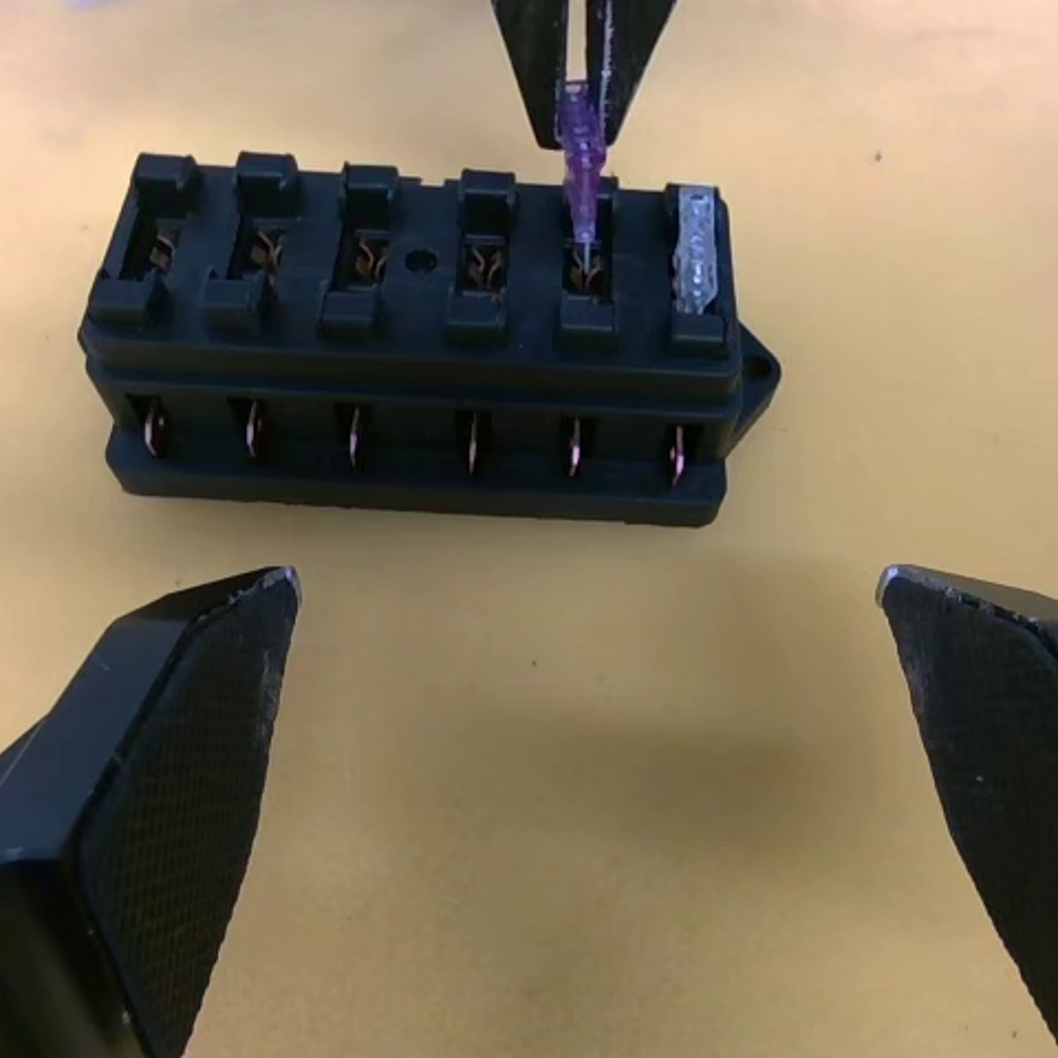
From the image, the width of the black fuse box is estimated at 4.7 centimetres.
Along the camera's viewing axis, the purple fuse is 10.9 centimetres out.
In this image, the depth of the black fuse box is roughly 11.3 centimetres.
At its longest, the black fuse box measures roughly 10.0 centimetres.
